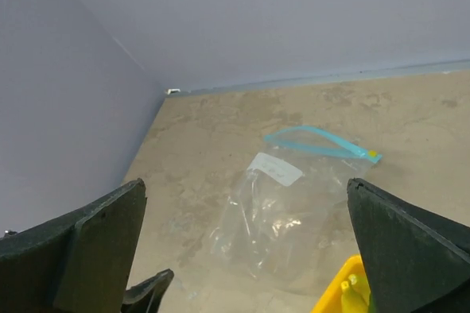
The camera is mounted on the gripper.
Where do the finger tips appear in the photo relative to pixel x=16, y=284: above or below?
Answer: above
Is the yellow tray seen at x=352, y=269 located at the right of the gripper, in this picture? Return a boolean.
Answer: true
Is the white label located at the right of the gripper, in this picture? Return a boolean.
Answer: true
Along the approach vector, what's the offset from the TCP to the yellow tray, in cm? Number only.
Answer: 8.2
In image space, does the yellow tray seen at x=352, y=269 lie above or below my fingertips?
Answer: below
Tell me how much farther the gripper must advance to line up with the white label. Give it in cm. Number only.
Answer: 21.0
